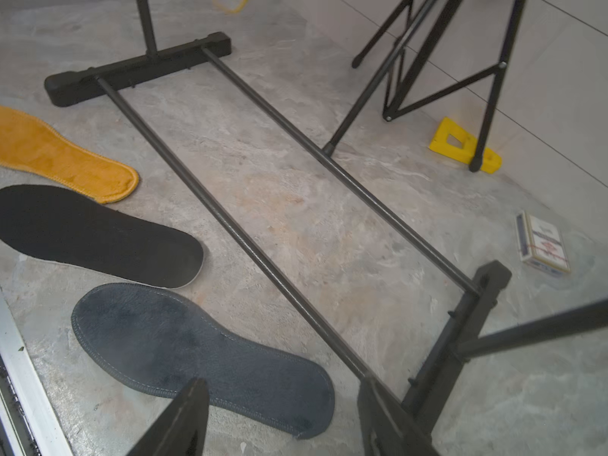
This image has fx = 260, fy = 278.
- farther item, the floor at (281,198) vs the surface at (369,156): The surface at (369,156).
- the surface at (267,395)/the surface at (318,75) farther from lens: The surface at (318,75).
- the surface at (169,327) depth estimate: 238 mm.
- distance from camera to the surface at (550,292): 423 mm.
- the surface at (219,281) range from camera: 283 mm.
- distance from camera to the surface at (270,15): 668 mm.
